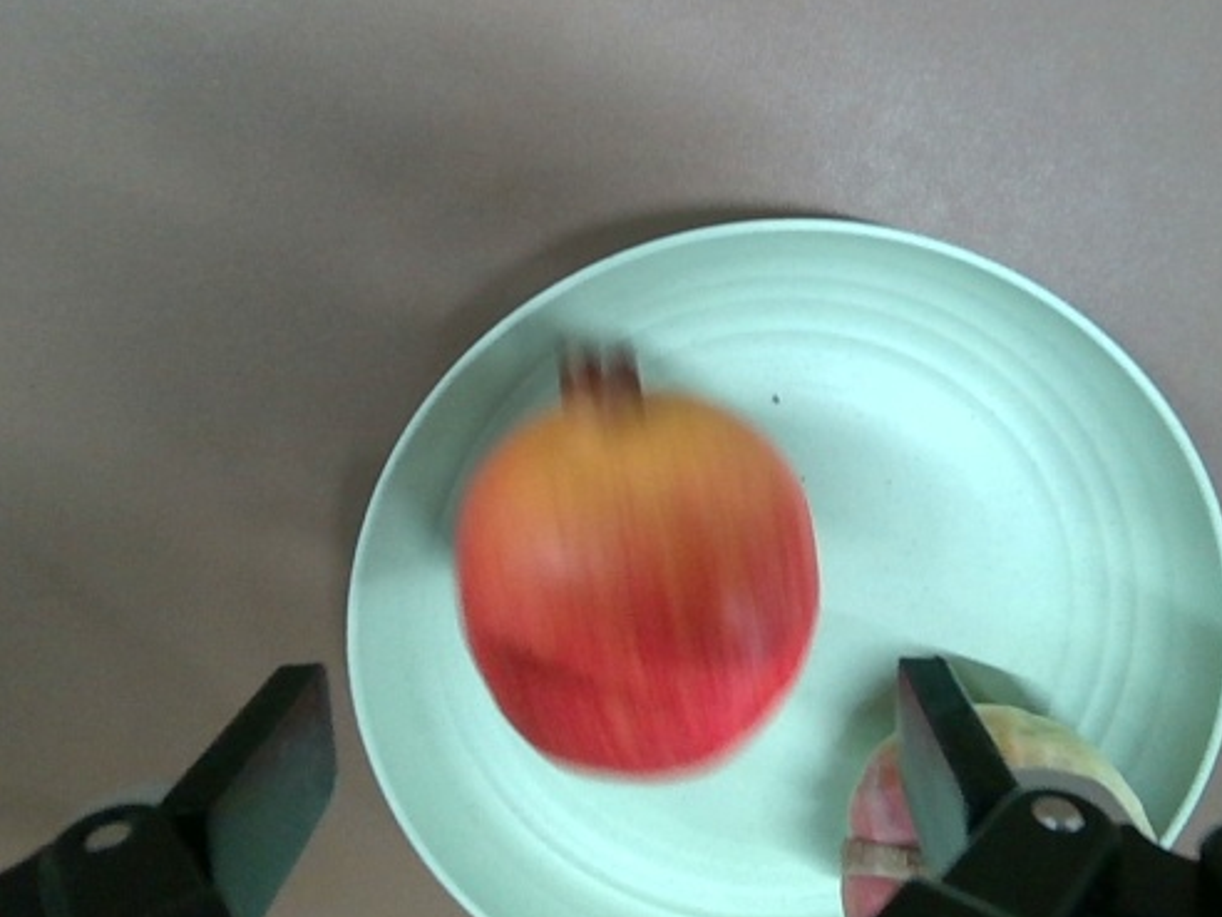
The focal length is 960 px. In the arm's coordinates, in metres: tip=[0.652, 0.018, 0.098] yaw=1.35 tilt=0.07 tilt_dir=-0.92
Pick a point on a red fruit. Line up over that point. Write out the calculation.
Red fruit: pixel (637, 550)
Spot straight below the gripper: (620, 657)
Gap right in the image ≈ 0.003 m
Gap up in the image ≈ 0.019 m
Image right, in the arm's axes = (cos(yaw), sin(yaw)) = (cos(1.35), sin(1.35)) = (0.219, 0.976)
Image up, in the arm's axes = (-sin(yaw), cos(yaw)) = (-0.976, 0.219)
Move = gap right · image right + gap up · image up = 0.003 · (0.219, 0.976) + 0.019 · (-0.976, 0.219) = (-0.018, 0.007) m
Goal = tip + move = (0.652, 0.018) + (-0.018, 0.007) = (0.634, 0.025) m
Distance to move = √((-0.018)² + 0.007²) = 0.019 m
Lined up already (within 0.02 m)? 0.019 < 0.02, so yes
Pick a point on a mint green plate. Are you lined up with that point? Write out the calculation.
Mint green plate: pixel (1017, 513)
Spot straight below the gripper: (620, 657)
Gap right in the image ≈ 0.095 m
Gap up in the image ≈ -0.003 m
Image right, in the arm's axes = (cos(yaw), sin(yaw)) = (cos(1.35), sin(1.35)) = (0.219, 0.976)
Image up, in the arm's axes = (-sin(yaw), cos(yaw)) = (-0.976, 0.219)
Move = gap right · image right + gap up · image up = 0.095 · (0.219, 0.976) + (-0.003) · (-0.976, 0.219) = (0.024, 0.092) m
Goal = tip + move = (0.652, 0.018) + (0.024, 0.092) = (0.676, 0.110) m
Distance to move = √(0.024² + 0.092²) = 0.095 m
Lined up (within 0.02 m)? 0.095 ≥ 0.02, so no
